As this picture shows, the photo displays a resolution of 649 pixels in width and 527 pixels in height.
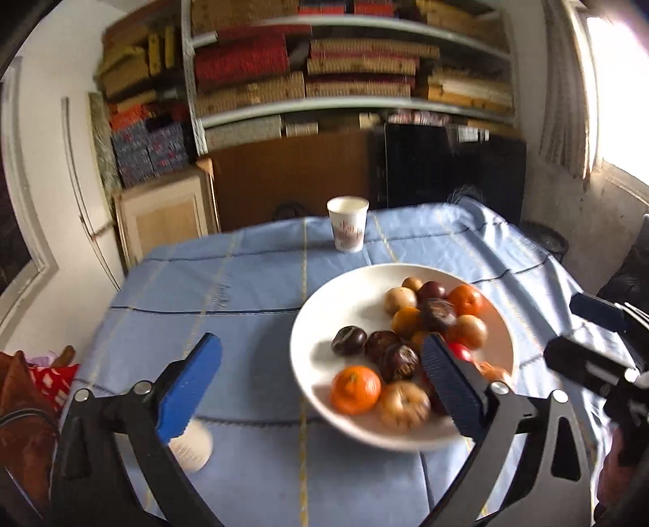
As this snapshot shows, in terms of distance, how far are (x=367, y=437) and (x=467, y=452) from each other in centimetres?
10.8

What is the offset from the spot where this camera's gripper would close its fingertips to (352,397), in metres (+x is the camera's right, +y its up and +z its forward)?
(0.027, -0.076, 0.059)

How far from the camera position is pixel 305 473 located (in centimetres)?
16.4

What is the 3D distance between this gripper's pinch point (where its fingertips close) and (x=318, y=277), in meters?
0.273

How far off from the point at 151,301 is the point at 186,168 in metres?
1.040

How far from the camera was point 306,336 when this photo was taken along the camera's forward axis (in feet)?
0.885

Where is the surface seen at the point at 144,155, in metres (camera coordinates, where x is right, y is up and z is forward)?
(-1.022, 0.647, 1.066)

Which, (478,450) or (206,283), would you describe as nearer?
(478,450)

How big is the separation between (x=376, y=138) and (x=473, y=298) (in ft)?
3.544

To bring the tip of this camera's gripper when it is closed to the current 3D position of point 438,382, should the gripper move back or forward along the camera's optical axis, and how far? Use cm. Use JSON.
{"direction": "back", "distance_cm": 4.2}

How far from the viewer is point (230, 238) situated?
536mm

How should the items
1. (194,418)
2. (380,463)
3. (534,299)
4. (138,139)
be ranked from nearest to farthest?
(380,463)
(194,418)
(534,299)
(138,139)

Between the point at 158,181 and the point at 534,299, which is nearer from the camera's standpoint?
the point at 534,299

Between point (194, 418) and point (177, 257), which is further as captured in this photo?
point (177, 257)

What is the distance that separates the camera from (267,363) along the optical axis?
271 mm

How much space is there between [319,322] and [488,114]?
1.566 metres

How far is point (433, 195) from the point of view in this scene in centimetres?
116.0

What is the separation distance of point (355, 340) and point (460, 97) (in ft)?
4.561

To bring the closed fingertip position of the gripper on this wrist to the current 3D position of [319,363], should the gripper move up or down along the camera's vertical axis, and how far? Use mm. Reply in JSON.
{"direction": "down", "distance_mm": 68}

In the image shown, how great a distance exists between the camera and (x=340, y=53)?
2.921 ft

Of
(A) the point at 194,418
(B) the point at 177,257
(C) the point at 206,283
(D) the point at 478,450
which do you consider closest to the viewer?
(D) the point at 478,450

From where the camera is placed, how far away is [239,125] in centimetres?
105.8

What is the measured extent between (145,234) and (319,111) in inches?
45.19

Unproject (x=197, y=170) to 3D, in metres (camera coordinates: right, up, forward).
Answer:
(-0.622, 0.485, 1.078)

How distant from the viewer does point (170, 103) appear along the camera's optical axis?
109.2cm

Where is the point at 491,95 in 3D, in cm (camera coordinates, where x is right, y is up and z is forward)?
(99.2, 99.8, 92.6)

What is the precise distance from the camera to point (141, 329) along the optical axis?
313 millimetres
